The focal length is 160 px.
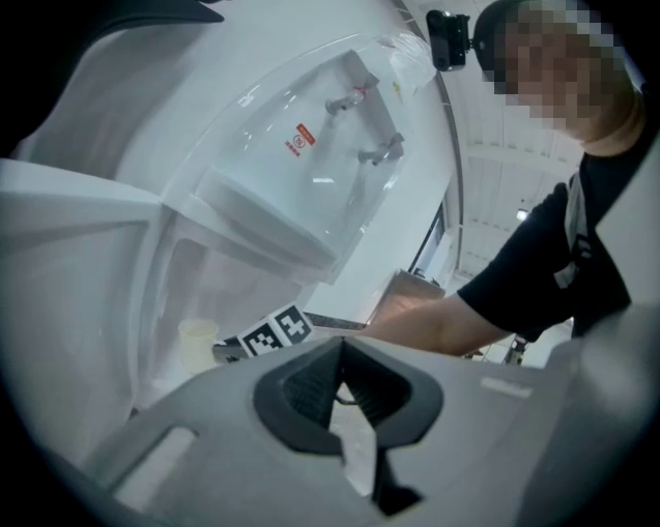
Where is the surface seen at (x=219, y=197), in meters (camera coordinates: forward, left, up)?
(0.134, 0.113, 0.067)

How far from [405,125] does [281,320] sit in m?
0.458

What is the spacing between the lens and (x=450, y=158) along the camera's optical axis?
1.601m

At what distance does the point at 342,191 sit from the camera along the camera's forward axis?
26.2cm

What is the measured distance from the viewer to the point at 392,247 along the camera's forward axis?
1.309 m

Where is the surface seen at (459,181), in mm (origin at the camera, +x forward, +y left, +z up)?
(2001, -2192, 1394)

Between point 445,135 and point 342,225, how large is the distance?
2295 mm

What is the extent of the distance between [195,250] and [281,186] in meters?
0.260

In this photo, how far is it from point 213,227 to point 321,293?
0.847m

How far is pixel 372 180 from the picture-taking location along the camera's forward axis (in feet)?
0.947

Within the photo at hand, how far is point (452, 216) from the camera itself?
2.628 m

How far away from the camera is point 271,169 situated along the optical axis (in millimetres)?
180

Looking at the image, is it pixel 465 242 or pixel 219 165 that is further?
pixel 465 242

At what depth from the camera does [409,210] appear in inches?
51.38

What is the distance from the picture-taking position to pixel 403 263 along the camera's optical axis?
5.209 feet

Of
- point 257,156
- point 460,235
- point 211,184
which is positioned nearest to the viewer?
point 211,184

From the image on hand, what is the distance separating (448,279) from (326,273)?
552.4 cm

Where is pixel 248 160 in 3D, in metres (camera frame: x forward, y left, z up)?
(0.158, 0.100, 0.124)

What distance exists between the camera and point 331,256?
25.0cm

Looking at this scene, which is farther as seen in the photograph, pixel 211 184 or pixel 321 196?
pixel 321 196

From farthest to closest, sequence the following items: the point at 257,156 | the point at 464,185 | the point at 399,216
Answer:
the point at 464,185 → the point at 399,216 → the point at 257,156

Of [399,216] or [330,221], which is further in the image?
[399,216]

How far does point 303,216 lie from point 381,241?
41.23 inches
